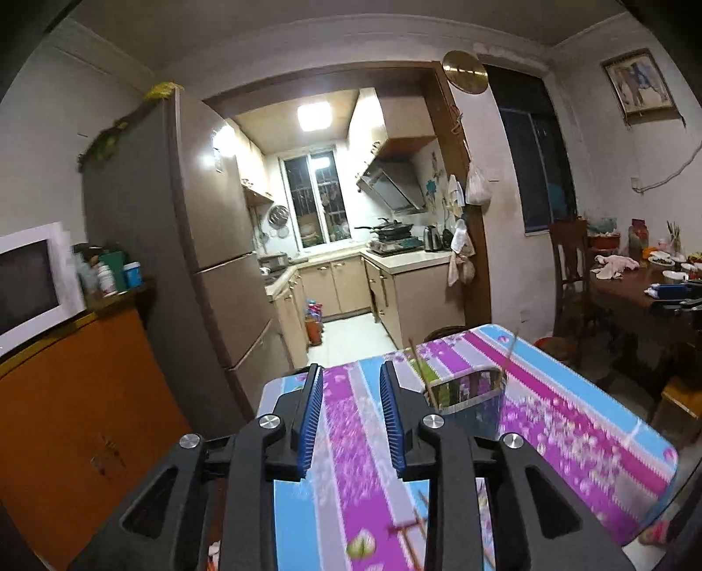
Along the camera's viewing axis, pixel [456, 282] is 1.8 m out.
The camera sees pixel [239, 419] at a depth of 0.9 m.
Measured in 3D, the distance from pixel [456, 282] to pixel [238, 264] is 1.5 m.
The depth of pixel [319, 318] is 3.0 m.
Measured from the camera, pixel [238, 264] is 1.1 m away.
Pixel [485, 212] has a depth from the camera of 1.5 m.
As the crow flies, pixel [239, 419] to pixel [485, 212] is 1.7 m.
A string stretched from pixel [319, 318] to pixel [360, 85] would measure 2.3 m.
